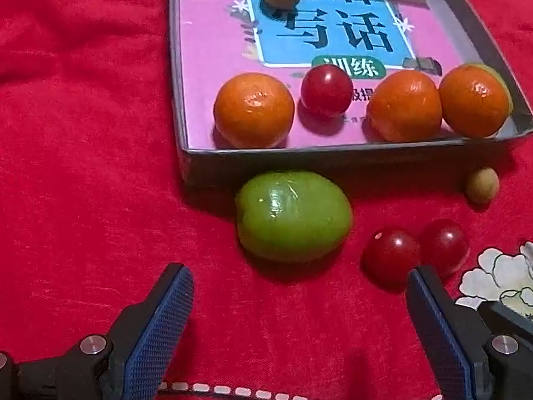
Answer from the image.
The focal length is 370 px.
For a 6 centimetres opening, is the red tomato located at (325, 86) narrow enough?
yep
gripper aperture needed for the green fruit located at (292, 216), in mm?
52 millimetres or so.
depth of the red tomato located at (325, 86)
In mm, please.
The red tomato located at (325, 86) sits about 185 millimetres away.
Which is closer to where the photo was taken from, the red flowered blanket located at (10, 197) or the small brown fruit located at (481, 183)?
It's the red flowered blanket.
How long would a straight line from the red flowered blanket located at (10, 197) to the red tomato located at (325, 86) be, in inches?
Approximately 6.7 inches.
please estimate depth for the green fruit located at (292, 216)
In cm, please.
About 15.0 centimetres from the camera.
